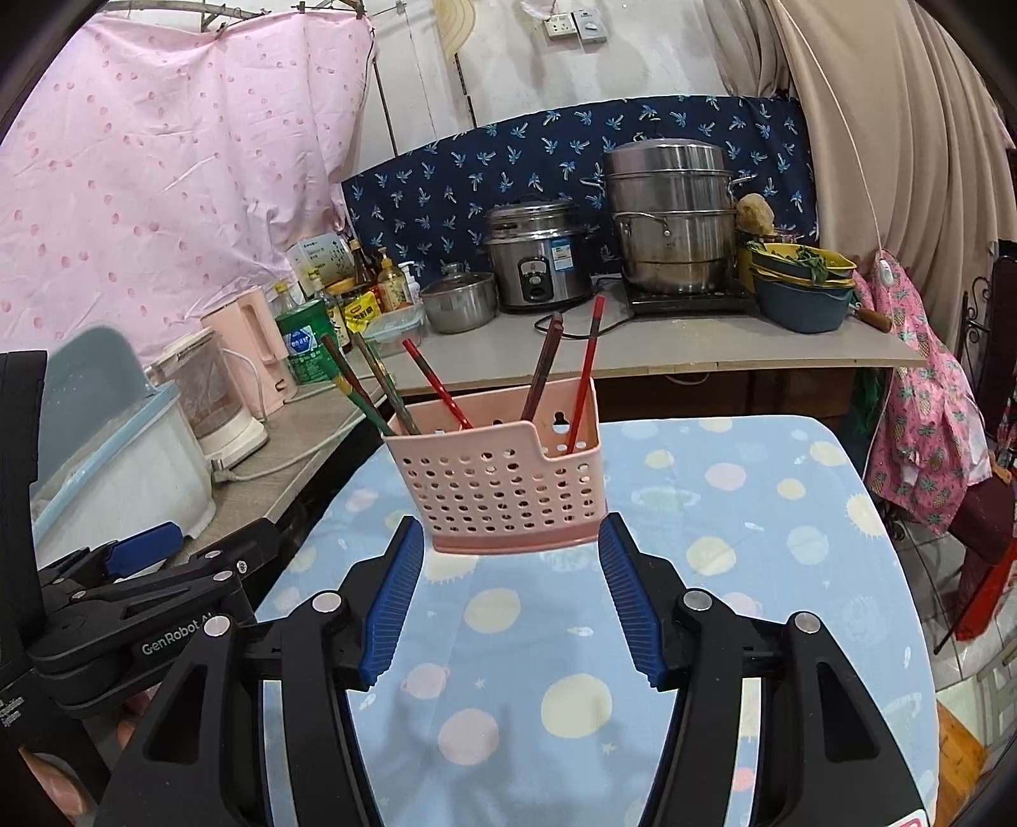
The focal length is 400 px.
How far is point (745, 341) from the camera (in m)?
0.601
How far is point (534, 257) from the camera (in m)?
0.821
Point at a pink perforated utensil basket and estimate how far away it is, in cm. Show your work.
Position in the image: (499, 486)
Edges: (407, 487), (601, 457)
Apparent span = √((601 - 407)² + (487 - 457)²) = 196 px
Physical span ≈ 17.9 cm
Distance from the camera = focal length · physical span / apparent span = 400 · 17.9 / 196 = 36.5 cm
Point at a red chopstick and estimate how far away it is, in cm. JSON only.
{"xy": [411, 348], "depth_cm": 35.8}
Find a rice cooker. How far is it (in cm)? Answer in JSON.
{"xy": [534, 242], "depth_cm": 80.6}
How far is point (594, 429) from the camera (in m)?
0.348
